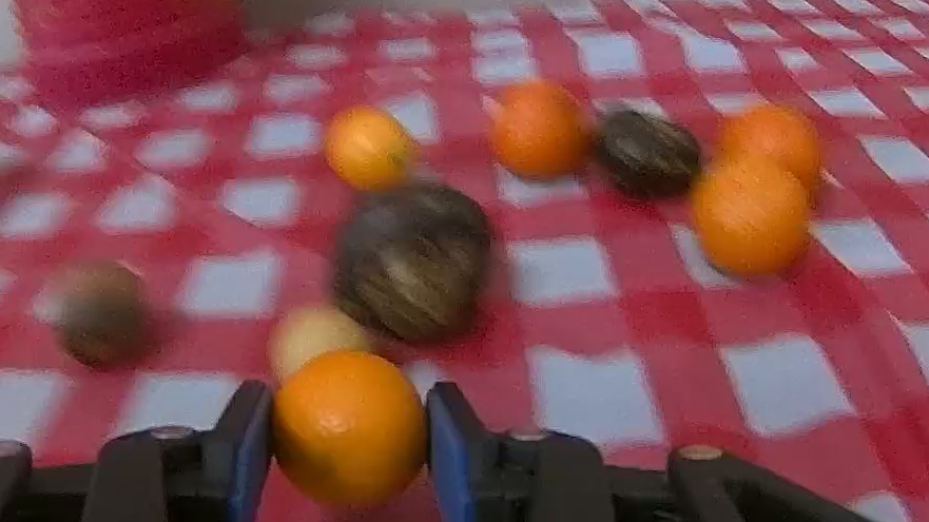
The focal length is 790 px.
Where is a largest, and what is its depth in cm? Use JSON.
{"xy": [413, 261], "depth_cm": 21.1}
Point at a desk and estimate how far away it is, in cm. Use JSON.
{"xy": [898, 343], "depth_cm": 17.4}
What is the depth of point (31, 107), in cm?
48.2
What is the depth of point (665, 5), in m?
0.50
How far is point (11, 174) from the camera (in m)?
0.39
